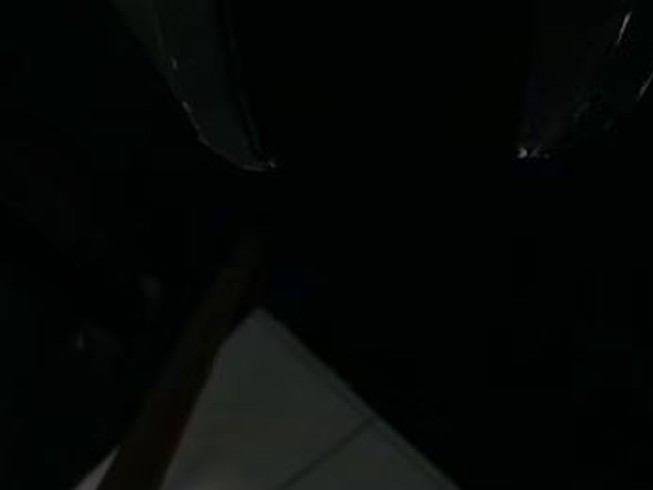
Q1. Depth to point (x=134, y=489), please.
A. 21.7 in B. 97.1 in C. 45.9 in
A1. A

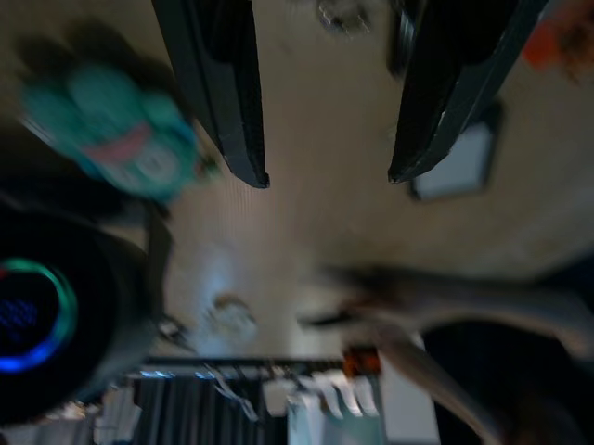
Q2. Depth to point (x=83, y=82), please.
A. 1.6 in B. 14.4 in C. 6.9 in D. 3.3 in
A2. C

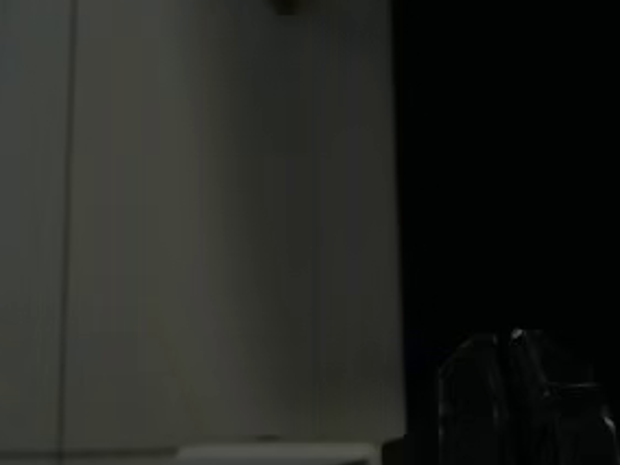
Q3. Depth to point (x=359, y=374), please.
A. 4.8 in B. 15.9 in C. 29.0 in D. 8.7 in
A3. C

